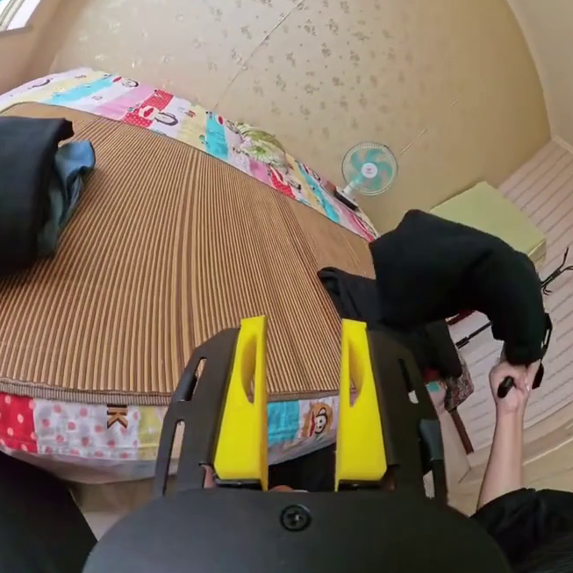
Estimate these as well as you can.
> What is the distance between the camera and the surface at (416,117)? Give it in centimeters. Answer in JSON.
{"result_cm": 127.7}
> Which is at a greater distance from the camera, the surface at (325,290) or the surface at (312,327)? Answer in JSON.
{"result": "surface at (325,290)"}
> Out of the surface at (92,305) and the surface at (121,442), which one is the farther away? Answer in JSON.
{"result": "surface at (92,305)"}
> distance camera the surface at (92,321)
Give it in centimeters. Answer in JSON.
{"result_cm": 22.5}
